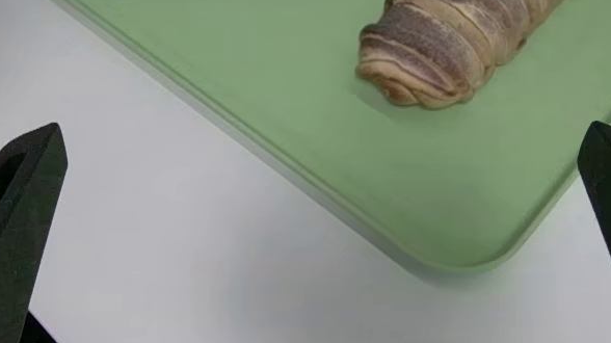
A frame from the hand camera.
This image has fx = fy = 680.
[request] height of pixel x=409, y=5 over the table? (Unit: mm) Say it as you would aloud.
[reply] forty-two millimetres
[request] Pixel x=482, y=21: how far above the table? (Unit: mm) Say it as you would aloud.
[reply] forty-one millimetres
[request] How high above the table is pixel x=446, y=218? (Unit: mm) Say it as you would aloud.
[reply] zero millimetres
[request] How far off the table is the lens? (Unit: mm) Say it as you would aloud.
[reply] three hundred twenty-one millimetres
